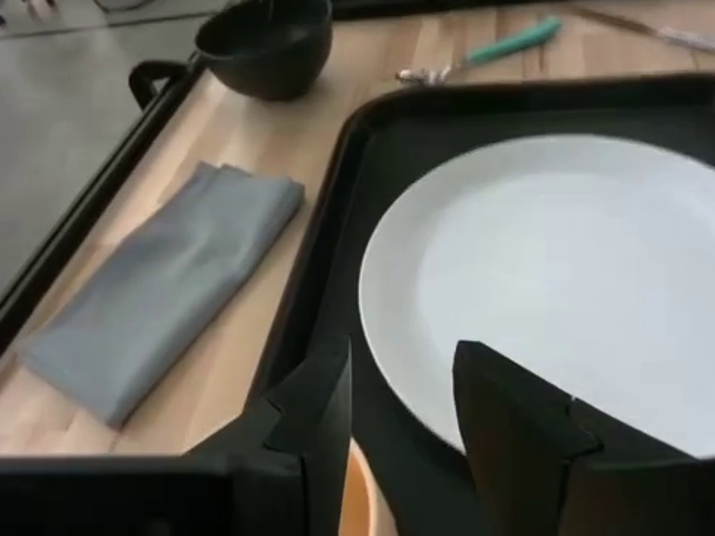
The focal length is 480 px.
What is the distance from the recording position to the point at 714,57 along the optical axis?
1.442 feet

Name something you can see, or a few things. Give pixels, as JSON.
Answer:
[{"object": "mug", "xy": [362, 499]}]

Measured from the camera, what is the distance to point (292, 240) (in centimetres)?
39.3

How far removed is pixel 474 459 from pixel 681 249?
0.29 meters

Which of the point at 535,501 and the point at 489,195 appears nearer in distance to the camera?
the point at 535,501

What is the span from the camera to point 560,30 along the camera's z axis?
521 mm

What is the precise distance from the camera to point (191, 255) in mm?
390

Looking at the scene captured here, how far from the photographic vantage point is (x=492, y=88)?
442 mm

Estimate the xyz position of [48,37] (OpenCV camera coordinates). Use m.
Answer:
(-2.100, -1.563, 3.260)

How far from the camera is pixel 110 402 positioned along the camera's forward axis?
0.31 metres

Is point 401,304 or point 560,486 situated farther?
point 401,304

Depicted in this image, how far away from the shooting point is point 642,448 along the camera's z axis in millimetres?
60

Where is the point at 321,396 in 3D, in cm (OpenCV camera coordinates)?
(-0.6, 2.0, 7.5)

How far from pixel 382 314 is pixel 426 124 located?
22.2cm

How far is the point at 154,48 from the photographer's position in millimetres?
2851

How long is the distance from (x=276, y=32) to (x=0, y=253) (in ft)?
6.19

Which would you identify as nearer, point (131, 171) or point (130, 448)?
point (130, 448)
